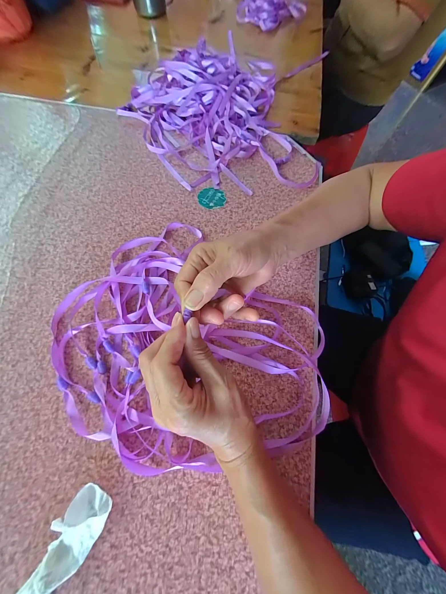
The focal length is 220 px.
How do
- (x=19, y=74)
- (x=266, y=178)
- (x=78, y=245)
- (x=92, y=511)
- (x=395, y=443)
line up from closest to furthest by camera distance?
(x=92, y=511) → (x=395, y=443) → (x=78, y=245) → (x=266, y=178) → (x=19, y=74)

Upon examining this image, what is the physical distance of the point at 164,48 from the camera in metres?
0.497

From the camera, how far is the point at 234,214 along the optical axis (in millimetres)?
354

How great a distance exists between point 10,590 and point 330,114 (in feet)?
3.890

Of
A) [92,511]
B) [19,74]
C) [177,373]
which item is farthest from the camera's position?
[19,74]

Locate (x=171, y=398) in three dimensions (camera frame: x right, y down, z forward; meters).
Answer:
(-0.037, 0.074, 0.161)

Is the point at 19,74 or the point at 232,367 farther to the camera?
the point at 19,74

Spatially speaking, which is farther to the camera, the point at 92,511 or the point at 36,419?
the point at 36,419

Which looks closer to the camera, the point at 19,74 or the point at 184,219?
the point at 184,219

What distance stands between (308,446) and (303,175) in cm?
40.6

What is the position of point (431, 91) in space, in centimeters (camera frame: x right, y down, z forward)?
(136.1, -134.1, 144.0)

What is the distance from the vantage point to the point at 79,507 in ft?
0.686

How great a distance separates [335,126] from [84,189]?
0.865 m

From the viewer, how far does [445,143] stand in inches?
58.70

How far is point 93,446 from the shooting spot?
241 mm

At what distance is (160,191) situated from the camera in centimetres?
36.6

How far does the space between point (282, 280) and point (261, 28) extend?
65.1 centimetres

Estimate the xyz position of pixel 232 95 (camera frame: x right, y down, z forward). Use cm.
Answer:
(1.8, -37.6, 41.1)

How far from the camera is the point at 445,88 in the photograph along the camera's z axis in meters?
1.439

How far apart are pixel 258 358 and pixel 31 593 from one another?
0.933ft

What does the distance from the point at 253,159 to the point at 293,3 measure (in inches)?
19.93

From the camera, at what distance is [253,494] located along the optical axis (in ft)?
0.603

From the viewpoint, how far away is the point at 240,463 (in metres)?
0.190
